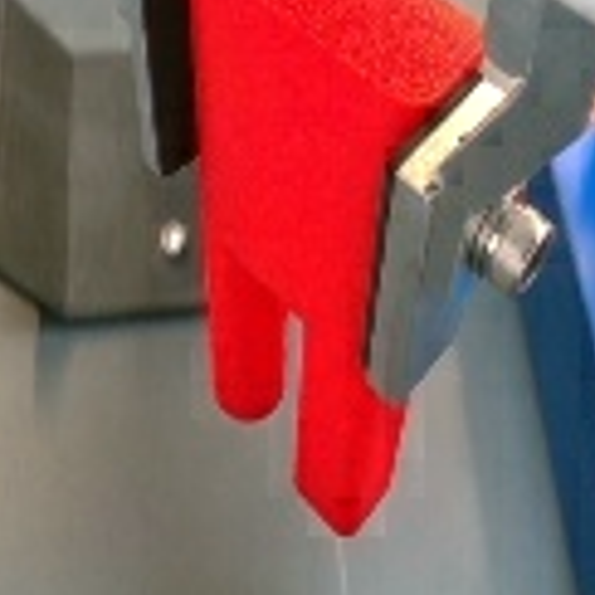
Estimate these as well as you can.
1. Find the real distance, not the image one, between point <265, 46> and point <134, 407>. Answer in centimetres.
Just about 18.9 centimetres.
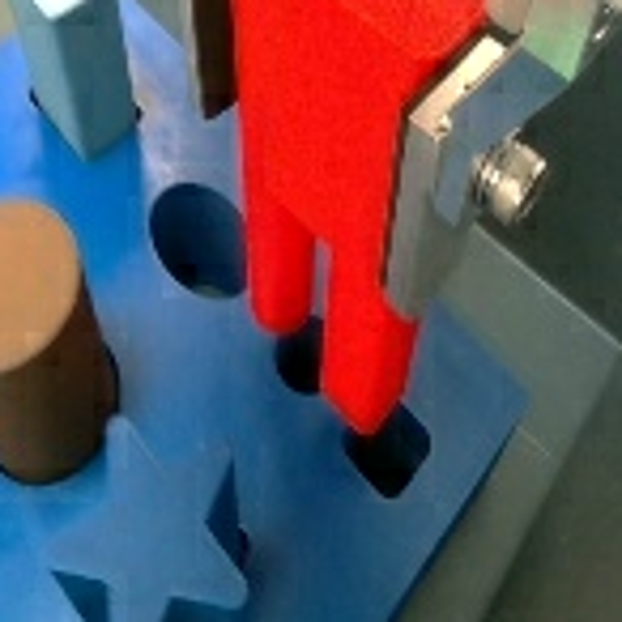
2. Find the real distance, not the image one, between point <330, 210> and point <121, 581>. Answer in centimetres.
Just about 7.2 centimetres.
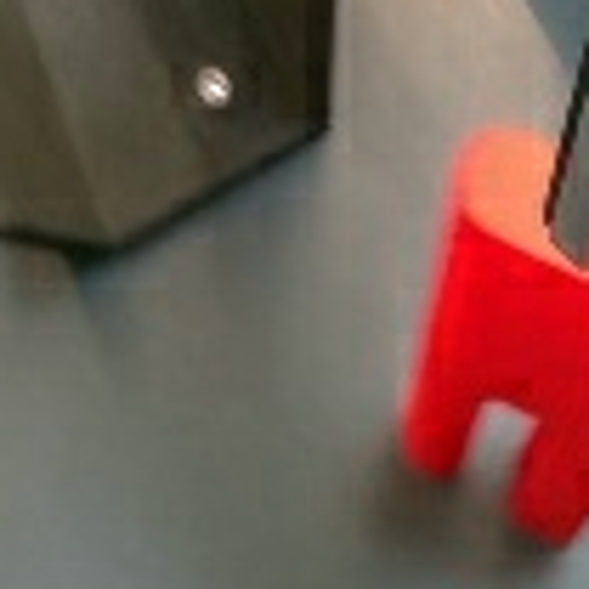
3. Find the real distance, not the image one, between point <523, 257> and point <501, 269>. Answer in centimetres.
Just about 0.7 centimetres.
